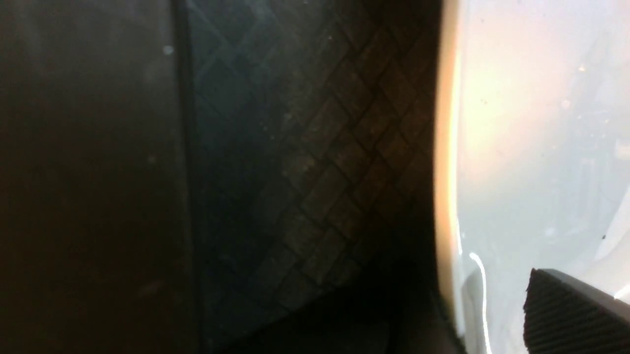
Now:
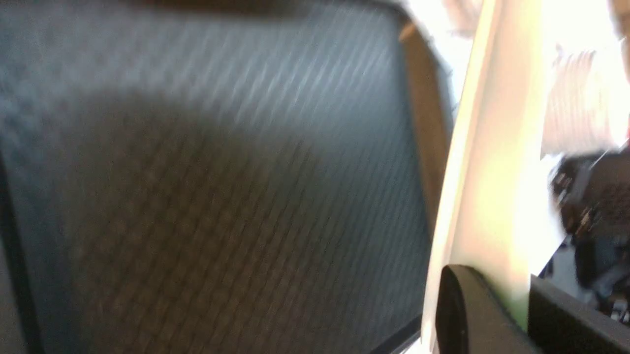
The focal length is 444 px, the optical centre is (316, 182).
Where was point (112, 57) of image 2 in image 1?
out of view
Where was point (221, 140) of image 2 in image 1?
out of view
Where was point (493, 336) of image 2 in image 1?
on the gripper
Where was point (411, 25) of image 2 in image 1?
out of view
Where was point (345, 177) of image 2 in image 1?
out of view
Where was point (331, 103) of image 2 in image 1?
out of view
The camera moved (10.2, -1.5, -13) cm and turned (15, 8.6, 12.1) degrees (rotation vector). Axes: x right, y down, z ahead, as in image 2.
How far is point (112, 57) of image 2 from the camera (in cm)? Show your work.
Match in image 1: out of view, so can't triangulate
Depth by eye ~ 22.3 cm
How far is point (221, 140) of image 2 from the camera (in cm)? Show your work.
Match in image 1: out of view, so can't triangulate
Depth by eye ~ 28.3 cm
